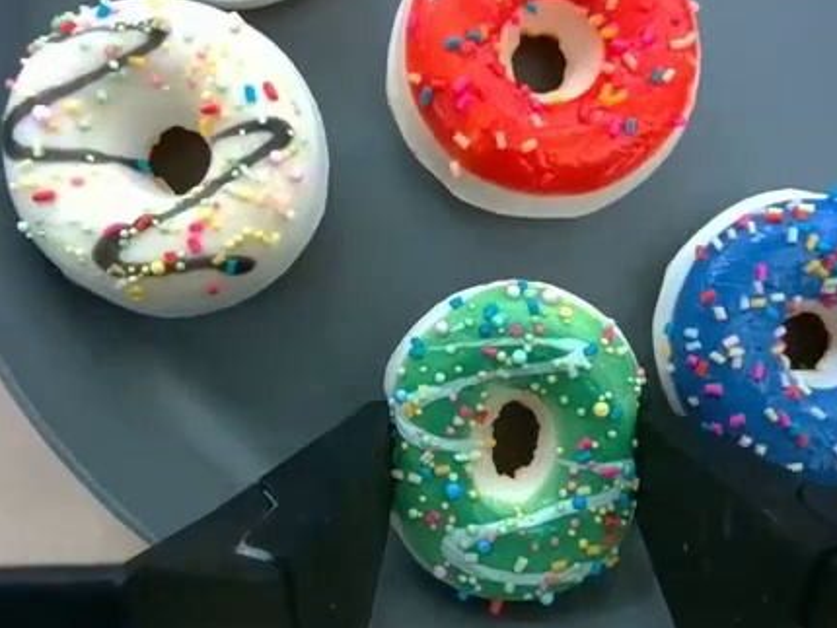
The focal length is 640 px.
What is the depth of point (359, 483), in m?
0.079
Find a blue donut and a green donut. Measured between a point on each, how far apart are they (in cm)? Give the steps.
Blue donut: pixel (808, 323), depth: about 10.8 cm
Green donut: pixel (514, 356), depth: about 9.6 cm
Offset across the image: about 5.2 cm
Depth offset = 10.8 - 9.6 = 1.2 cm
Distance = sqrt(offset across the image^2 + depth offset^2) = sqrt(5.2^2 + 1.2^2) = 5.3 cm
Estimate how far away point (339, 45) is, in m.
0.108
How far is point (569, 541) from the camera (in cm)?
9.8
